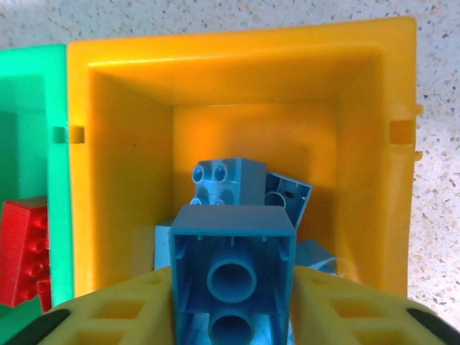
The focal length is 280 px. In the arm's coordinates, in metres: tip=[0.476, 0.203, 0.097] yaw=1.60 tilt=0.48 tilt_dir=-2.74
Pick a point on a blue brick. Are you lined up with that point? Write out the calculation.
Blue brick: at (284, 192)
Where the gripper would land: (235, 279)
Offset right in the image: about 0.016 m
Offset up in the image: about 0.025 m
Image right, in the arm's axes = (cos(yaw), sin(yaw)) = (cos(1.60), sin(1.60)) = (-0.029, 1.000)
Image up, in the arm's axes = (-sin(yaw), cos(yaw)) = (-1.000, -0.029)
Move = offset right * image right + offset up * image up = 0.016 * (-0.029, 1.000) + 0.025 * (-1.000, -0.029) = (-0.025, 0.015) m
New position = tip + move = (0.476, 0.203) + (-0.025, 0.015) = (0.451, 0.218) m
Length of the move = sqrt((-0.025)^2 + 0.015^2) = 0.029 m
Lined up (within 0.02 m)? 0.029 >= 0.02, so no
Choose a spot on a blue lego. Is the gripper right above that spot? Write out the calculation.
Blue lego: at (232, 251)
Where the gripper would land: (235, 279)
Offset right in the image: about 0.002 m
Offset up in the image: about 0.015 m
Image right, in the arm's axes = (cos(yaw), sin(yaw)) = (cos(1.60), sin(1.60)) = (-0.029, 1.000)
Image up, in the arm's axes = (-sin(yaw), cos(yaw)) = (-1.000, -0.029)
Move = offset right * image right + offset up * image up = 0.002 * (-0.029, 1.000) + 0.015 * (-1.000, -0.029) = (-0.015, 0.002) m
New position = tip + move = (0.476, 0.203) + (-0.015, 0.002) = (0.461, 0.205) m
Length of the move = sqrt((-0.015)^2 + 0.002^2) = 0.015 m
Lined up (within 0.02 m)? 0.015 < 0.02, so yes
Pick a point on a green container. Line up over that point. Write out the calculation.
Green container: at (34, 143)
Where the gripper would land: (235, 279)
Offset right in the image: about -0.160 m
Offset up in the image: about 0.058 m
Image right, in the arm's axes = (cos(yaw), sin(yaw)) = (cos(1.60), sin(1.60)) = (-0.029, 1.000)
Image up, in the arm's axes = (-sin(yaw), cos(yaw)) = (-1.000, -0.029)
Move = offset right * image right + offset up * image up = -0.160 * (-0.029, 1.000) + 0.058 * (-1.000, -0.029) = (-0.053, -0.162) m
New position = tip + move = (0.476, 0.203) + (-0.053, -0.162) = (0.423, 0.041) m
Length of the move = sqrt((-0.053)^2 + (-0.162)^2) = 0.170 m
Already lined up (within 0.02 m)? 0.170 >= 0.02, so no
